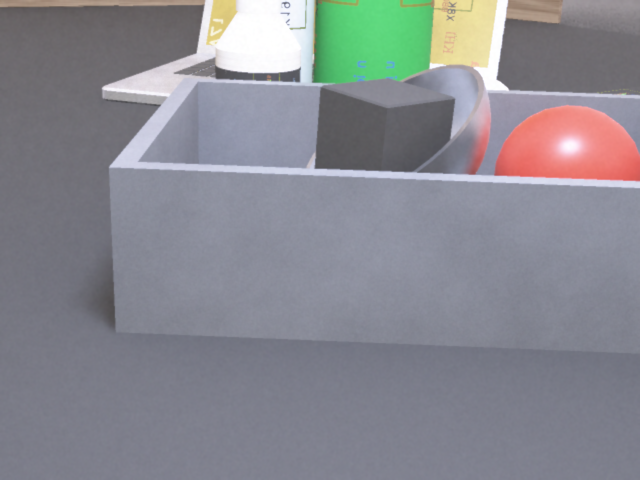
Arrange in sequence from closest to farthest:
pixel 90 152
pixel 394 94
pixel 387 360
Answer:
pixel 387 360
pixel 394 94
pixel 90 152

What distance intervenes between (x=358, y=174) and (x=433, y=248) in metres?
0.045

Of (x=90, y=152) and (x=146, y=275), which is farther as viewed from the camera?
(x=90, y=152)

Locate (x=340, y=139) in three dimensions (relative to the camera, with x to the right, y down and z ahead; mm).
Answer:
(10, -47, 458)

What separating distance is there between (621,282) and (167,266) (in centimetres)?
19.3

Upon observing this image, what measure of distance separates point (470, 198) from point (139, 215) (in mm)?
138

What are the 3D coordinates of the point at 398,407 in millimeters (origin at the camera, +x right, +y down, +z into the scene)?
(30, 64, 374)

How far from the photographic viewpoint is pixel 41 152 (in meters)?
0.702

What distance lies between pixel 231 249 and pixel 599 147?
0.204 m

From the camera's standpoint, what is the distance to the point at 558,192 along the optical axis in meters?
0.401

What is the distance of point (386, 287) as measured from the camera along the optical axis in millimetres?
417

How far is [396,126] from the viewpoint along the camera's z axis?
43.8 cm

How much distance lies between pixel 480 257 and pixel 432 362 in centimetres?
4.9

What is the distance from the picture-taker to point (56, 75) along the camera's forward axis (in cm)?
97.5

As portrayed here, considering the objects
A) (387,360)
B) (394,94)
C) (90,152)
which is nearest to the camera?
(387,360)

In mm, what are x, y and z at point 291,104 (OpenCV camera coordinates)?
(-17, -81, 584)

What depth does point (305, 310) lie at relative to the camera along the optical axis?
1.384 ft

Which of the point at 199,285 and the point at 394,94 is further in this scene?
the point at 394,94

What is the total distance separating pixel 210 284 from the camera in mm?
419

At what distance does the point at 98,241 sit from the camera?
0.534 meters

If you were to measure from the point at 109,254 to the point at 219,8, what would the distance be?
1.979 ft

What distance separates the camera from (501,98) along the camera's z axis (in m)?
0.580
